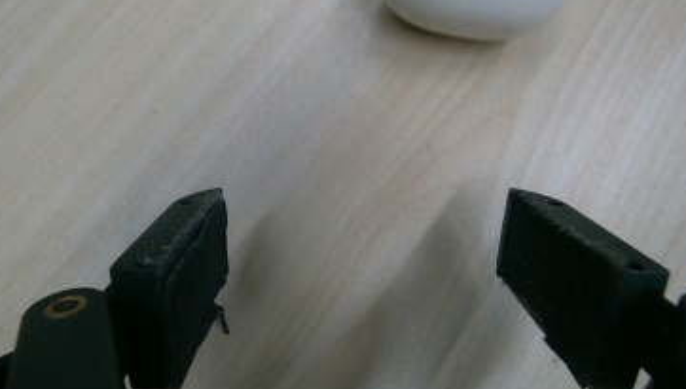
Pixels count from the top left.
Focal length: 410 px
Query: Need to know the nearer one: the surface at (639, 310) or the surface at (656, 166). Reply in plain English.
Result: For the surface at (639, 310) versus the surface at (656, 166), closer to the camera is the surface at (639, 310).
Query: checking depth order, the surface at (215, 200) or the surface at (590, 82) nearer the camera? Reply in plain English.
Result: For the surface at (215, 200) versus the surface at (590, 82), closer to the camera is the surface at (215, 200).
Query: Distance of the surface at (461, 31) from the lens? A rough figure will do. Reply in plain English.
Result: From the look of it, the surface at (461, 31) is 117 millimetres from the camera.
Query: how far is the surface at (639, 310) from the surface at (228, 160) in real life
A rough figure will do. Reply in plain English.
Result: The vector from the surface at (228, 160) to the surface at (639, 310) has a length of 108 millimetres.
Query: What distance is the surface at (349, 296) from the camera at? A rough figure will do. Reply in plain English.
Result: Along the camera's viewing axis, the surface at (349, 296) is 122 millimetres out.
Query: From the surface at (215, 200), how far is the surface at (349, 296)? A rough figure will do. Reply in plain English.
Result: The Euclidean distance from the surface at (215, 200) to the surface at (349, 296) measures 53 millimetres.
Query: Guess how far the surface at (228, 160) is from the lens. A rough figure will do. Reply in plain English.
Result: The scene depth at the surface at (228, 160) is 128 millimetres.
